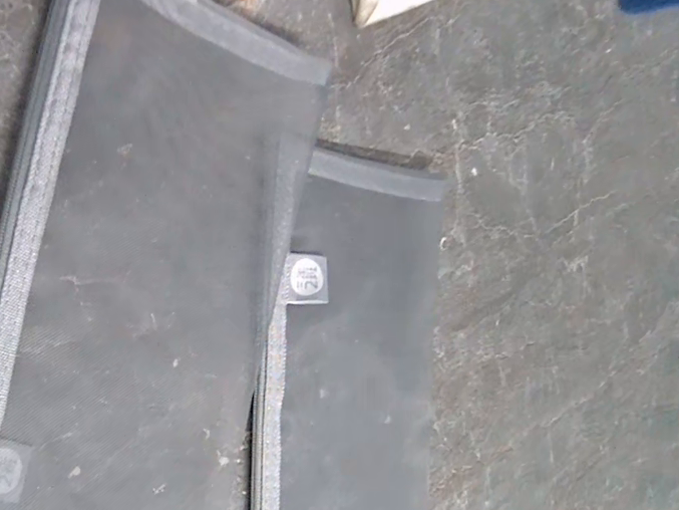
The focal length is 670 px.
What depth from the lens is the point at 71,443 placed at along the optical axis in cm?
22.4

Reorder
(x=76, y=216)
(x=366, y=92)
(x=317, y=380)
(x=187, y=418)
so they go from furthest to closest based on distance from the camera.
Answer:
(x=366, y=92), (x=317, y=380), (x=187, y=418), (x=76, y=216)

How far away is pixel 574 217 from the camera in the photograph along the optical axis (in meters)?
0.515

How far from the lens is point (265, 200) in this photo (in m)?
0.299

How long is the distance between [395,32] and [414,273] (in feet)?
0.368

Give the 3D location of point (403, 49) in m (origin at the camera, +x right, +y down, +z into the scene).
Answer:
(0.026, -0.094, 0.376)

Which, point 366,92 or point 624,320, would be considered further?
point 624,320

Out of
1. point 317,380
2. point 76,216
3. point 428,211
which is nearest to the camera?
point 76,216

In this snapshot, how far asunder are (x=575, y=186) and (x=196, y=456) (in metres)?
0.339

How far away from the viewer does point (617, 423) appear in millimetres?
573

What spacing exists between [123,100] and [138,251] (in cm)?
5.2

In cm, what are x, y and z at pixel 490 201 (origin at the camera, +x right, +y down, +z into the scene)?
(8.0, -2.6, 43.8)

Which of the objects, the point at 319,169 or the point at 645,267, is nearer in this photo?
the point at 319,169

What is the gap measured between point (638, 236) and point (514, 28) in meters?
0.211

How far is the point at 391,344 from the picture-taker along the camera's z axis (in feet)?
1.199

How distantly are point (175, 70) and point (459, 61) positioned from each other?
20.0cm

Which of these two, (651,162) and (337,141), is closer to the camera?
(337,141)

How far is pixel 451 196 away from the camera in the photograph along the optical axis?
1.338 feet

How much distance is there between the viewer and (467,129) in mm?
419

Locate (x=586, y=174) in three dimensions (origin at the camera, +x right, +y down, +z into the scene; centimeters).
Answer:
(15.3, -4.6, 52.6)

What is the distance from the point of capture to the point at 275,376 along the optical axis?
302 mm

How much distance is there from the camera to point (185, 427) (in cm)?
26.5

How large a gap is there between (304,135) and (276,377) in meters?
0.100
